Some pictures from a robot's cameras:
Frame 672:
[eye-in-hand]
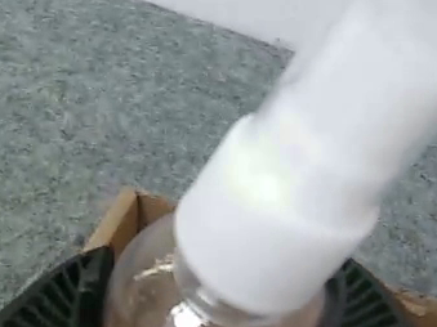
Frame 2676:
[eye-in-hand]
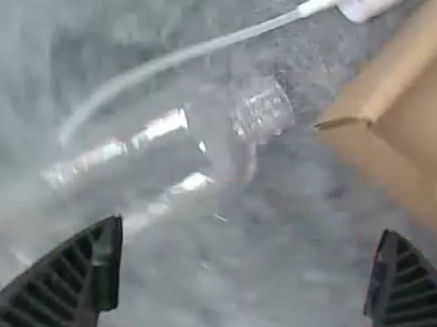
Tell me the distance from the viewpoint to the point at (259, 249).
Somewhere near 21.1 centimetres.
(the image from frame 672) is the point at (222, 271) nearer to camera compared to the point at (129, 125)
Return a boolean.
true
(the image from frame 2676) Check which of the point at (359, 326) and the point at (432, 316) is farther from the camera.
The point at (359, 326) is farther.
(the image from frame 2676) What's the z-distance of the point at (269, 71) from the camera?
Looks like 21.0 centimetres.
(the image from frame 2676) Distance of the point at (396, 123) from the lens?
22.3 centimetres.
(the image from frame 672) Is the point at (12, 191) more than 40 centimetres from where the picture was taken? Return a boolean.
false
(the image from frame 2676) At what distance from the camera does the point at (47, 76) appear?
Roughly 20.0 centimetres from the viewpoint.
